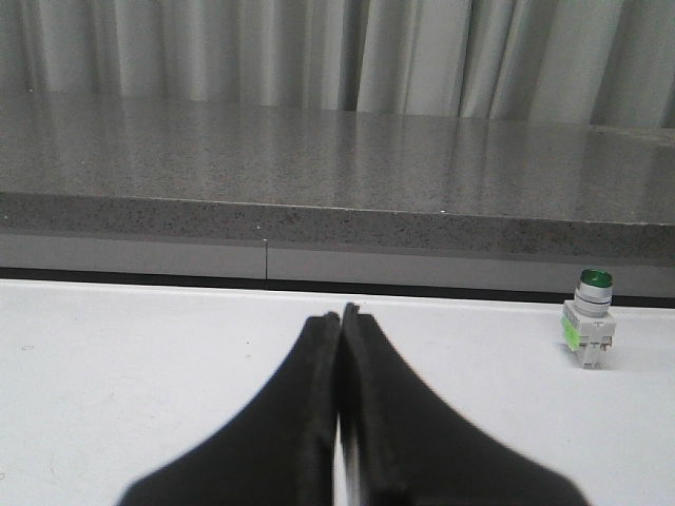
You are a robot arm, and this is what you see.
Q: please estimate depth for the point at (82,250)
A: 53.2 centimeters.
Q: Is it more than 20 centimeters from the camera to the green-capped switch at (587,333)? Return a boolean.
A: True
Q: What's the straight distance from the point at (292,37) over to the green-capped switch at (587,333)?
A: 85.6 centimeters.
